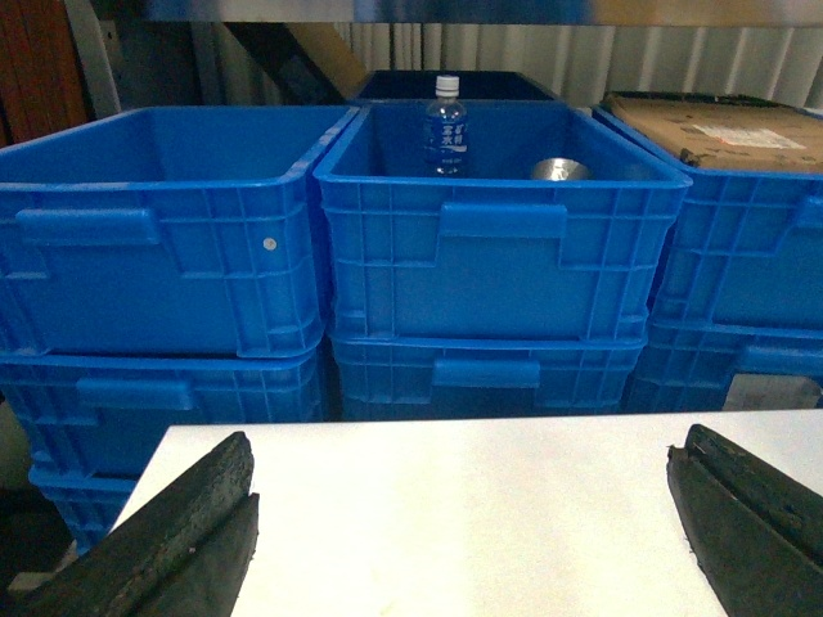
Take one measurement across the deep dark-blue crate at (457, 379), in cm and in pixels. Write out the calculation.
Real span ≈ 28.6 cm
Endpoints: (341, 377), (624, 383)
Span in the image = √((624 - 341)² + (383 - 377)²) = 283 px
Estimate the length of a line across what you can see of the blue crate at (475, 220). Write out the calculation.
Real span ≈ 29.1 cm
Endpoints: (329, 218), (672, 223)
Span in the image = √((672 - 329)² + (223 - 218)²) = 343 px
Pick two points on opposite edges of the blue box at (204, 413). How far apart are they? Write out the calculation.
Real span ≈ 30.5 cm
Endpoints: (17, 416), (327, 412)
Span in the image = √((327 - 17)² + (416 - 412)²) = 310 px
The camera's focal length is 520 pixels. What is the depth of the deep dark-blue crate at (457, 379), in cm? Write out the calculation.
Depth = focal length × real span / span in the image = 520 × 28.6 / 283 = 52.6 cm
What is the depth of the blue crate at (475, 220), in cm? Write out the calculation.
Depth = focal length × real span / span in the image = 520 × 29.1 / 343 = 44.1 cm
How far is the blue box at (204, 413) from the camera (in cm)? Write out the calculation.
Depth = focal length × real span / span in the image = 520 × 30.5 / 310 = 51.2 cm
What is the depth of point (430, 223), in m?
0.435
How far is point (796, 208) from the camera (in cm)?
45.9
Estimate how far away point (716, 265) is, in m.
0.498
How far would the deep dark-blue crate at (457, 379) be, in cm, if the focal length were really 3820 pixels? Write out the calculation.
Depth = focal length × real span / span in the image = 3820 × 28.6 / 283 = 386.0 cm
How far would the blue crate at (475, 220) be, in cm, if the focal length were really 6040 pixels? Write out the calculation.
Depth = focal length × real span / span in the image = 6040 × 29.1 / 343 = 512.4 cm
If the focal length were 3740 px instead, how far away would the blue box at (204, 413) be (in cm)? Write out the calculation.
Depth = focal length × real span / span in the image = 3740 × 30.5 / 310 = 368.0 cm
